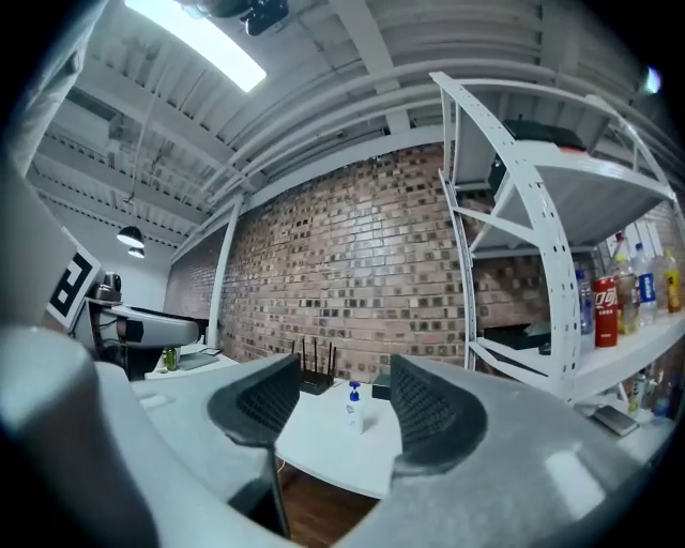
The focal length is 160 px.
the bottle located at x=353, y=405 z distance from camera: 16.1 inches
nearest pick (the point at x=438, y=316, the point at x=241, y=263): the point at x=438, y=316
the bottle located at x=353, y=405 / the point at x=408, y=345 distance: 17.7 inches
